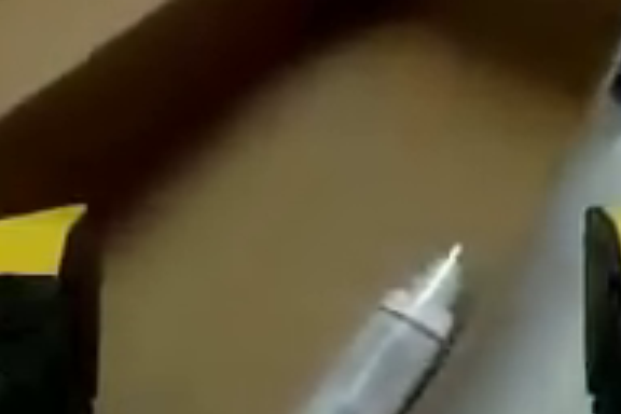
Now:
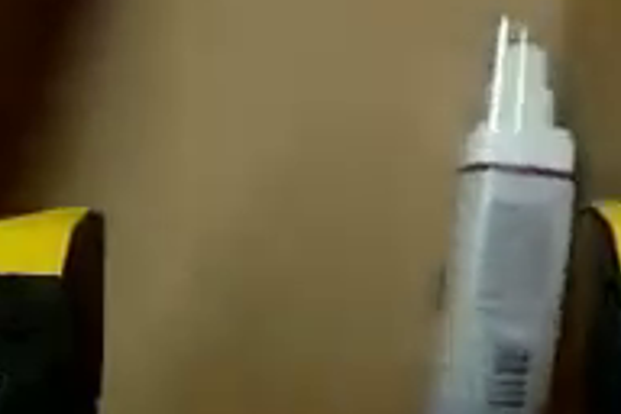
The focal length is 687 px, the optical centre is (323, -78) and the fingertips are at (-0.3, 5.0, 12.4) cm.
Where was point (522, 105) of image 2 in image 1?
[433, 290]
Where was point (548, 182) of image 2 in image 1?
[426, 339]
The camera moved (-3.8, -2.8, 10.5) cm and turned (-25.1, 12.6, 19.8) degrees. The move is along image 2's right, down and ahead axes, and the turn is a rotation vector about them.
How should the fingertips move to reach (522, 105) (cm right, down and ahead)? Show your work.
Same point in image 1: (433, 290)
Lens distortion: too large to triangulate
Depth by eye ≈ 16.0 cm
Right of the camera ≈ 4.9 cm
Down from the camera ≈ 4.5 cm
From the fingertips = (right, down, depth) - fingertips = (4.9, 4.5, 16.0) - (-0.3, 5.0, 12.4) = (5.2, -0.5, 3.6) cm
Between the fingers? no
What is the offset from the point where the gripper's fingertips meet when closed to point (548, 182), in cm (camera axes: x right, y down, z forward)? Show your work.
Same point in image 1: (426, 339)
Lens distortion: too large to triangulate
Depth by eye ≈ 14.7 cm
Right of the camera ≈ 5.3 cm
Down from the camera ≈ 6.1 cm
From the fingertips = (right, down, depth) - fingertips = (5.3, 6.1, 14.7) - (-0.3, 5.0, 12.4) = (5.6, 1.1, 2.3) cm
Between the fingers? no
